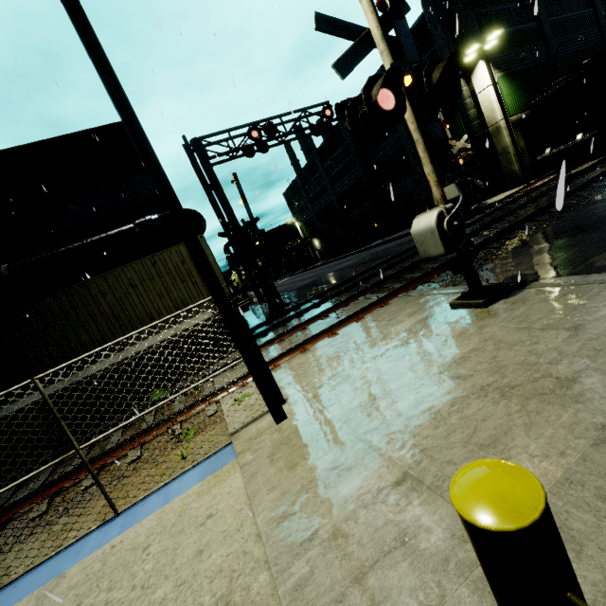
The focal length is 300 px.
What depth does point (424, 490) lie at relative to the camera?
2252 mm

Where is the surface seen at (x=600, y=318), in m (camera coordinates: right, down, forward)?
(3.22, 0.17, 3.28)

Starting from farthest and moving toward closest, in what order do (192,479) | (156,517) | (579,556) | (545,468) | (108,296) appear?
(108,296)
(192,479)
(156,517)
(545,468)
(579,556)

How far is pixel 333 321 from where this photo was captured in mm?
8477

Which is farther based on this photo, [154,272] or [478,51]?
[478,51]

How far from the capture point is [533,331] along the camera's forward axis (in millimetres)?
3607

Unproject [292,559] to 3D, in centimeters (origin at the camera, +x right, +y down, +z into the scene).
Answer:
(-8, 186, 220)

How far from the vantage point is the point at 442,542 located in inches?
73.5

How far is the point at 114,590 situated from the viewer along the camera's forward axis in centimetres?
281

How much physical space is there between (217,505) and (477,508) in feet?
11.1

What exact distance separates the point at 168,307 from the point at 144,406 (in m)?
3.37

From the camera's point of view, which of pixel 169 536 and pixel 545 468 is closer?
pixel 545 468

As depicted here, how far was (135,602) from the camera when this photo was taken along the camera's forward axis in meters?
2.57

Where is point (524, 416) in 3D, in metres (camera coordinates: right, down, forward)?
(1.82, 0.93, 2.50)

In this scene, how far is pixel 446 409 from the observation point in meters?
2.99

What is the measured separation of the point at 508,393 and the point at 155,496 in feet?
14.5

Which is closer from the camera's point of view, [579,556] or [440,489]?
[579,556]

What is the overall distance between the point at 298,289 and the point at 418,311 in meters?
20.5

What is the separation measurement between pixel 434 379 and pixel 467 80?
91.9 feet

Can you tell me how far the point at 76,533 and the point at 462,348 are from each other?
5785mm

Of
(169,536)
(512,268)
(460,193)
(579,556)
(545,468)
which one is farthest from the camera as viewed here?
(512,268)

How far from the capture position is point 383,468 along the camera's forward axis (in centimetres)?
264

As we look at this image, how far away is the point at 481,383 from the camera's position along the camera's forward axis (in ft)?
10.3
